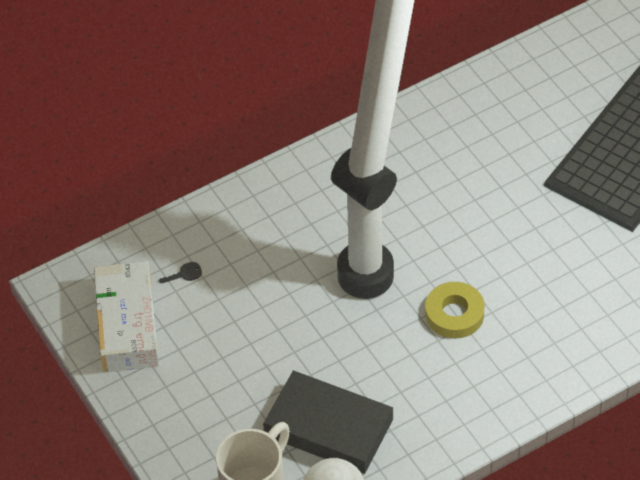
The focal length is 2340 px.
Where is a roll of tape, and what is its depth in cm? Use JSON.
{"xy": [450, 322], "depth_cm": 282.5}
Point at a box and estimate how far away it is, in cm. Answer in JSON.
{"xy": [330, 420], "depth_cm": 273.4}
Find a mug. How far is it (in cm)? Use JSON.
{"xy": [252, 454], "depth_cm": 270.6}
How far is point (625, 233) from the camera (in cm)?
292.1
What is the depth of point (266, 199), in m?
2.97
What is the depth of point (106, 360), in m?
2.80
